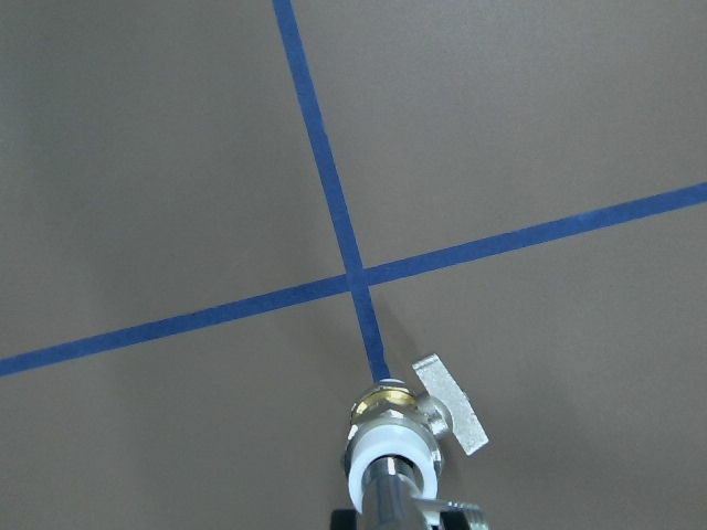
Estimate depth: the surface at x=500, y=269. Report lengths in millimeters. About 276 mm.
Straight-line distance, the surface at x=256, y=375 to the surface at x=352, y=266, in millimeters? About 83 mm.
what depth is the surface at x=514, y=228 at
Report lengths in millimeters. About 275 mm.
What's the depth to the surface at x=520, y=202, in millimeters? About 274 mm.
